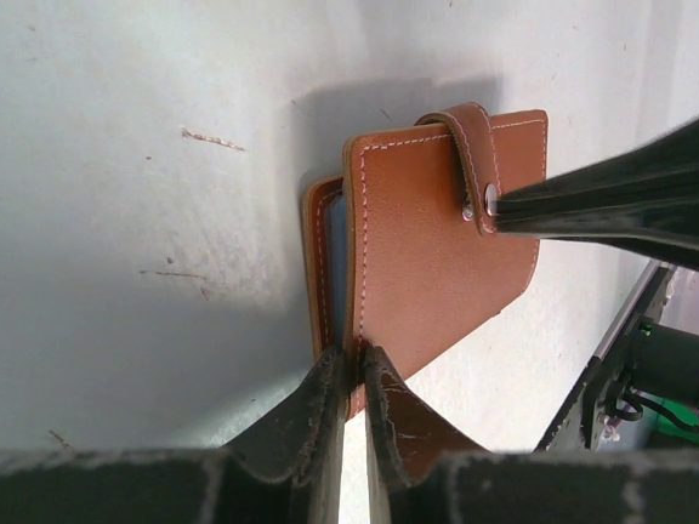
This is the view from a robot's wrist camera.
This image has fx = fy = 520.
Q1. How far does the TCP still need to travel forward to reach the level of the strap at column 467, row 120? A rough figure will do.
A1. I'd say 5 cm.

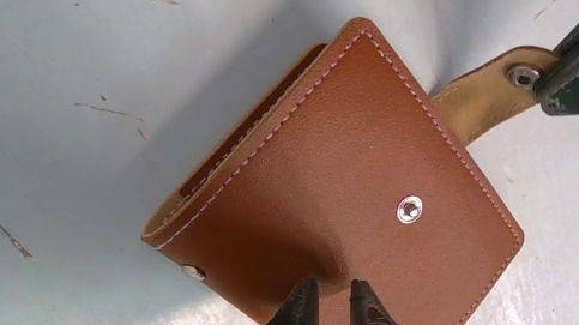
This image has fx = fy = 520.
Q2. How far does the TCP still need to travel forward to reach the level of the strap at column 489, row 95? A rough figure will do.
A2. I'd say 5 cm.

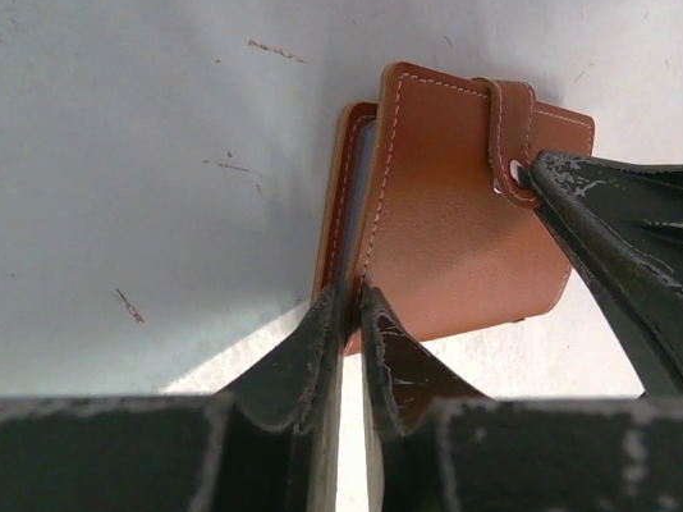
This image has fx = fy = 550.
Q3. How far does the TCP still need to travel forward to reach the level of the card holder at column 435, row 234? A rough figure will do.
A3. I'd say 2 cm.

